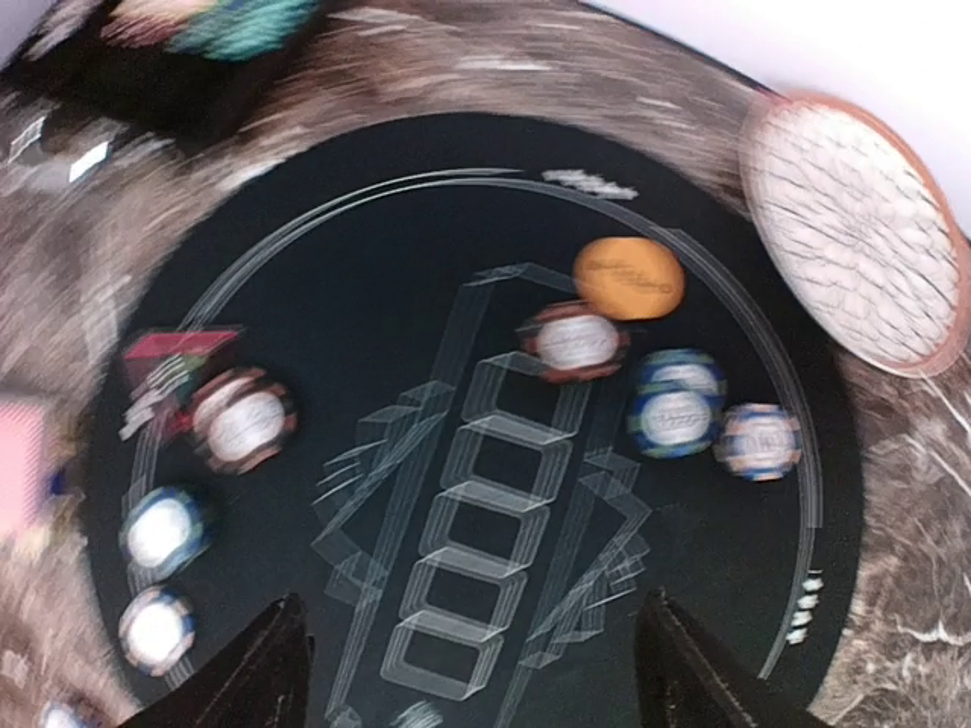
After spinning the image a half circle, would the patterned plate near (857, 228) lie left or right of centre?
left
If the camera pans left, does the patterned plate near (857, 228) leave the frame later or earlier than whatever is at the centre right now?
earlier
